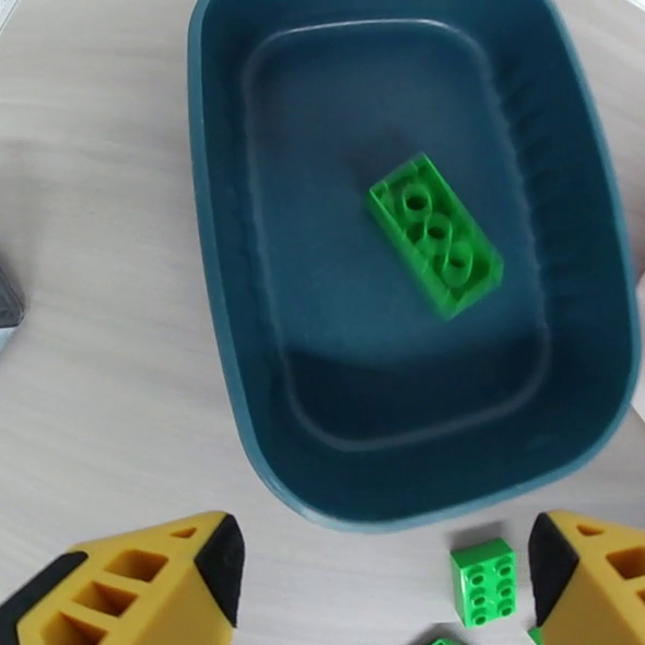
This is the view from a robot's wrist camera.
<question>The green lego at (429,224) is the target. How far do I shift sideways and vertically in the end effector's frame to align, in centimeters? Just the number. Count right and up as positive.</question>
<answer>2.3, 3.2</answer>
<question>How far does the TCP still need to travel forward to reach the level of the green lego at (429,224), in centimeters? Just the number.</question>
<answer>13.4</answer>
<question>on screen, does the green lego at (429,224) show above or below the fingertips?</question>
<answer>above</answer>
